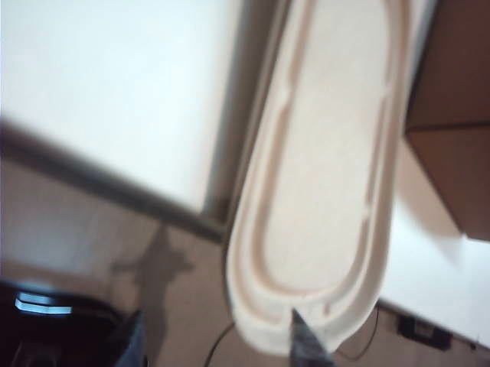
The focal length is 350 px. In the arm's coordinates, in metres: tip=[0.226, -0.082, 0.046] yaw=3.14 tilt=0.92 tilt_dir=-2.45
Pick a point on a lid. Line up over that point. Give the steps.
Lid: pixel (321, 176)
Where the gripper would land: (158, 298)
Error right in the image: about 0.079 m
Error up in the image: about 0.044 m
Image right, in the arm's axes = (cos(yaw), sin(yaw)) = (cos(3.14), sin(3.14)) = (-1.000, 0.002)
Image up, in the arm's axes = (-sin(yaw), cos(yaw)) = (-0.002, -1.000)
Move = error right * image right + error up * image up = 0.079 * (-1.000, 0.002) + 0.044 * (-0.002, -1.000) = (-0.079, -0.044) m
New position = tip + move = (0.226, -0.082) + (-0.079, -0.044) = (0.147, -0.126) m
Length of the move = sqrt((-0.079)^2 + (-0.044)^2) = 0.090 m
Lined up already (within 0.02 m)? 0.090 >= 0.02, so no
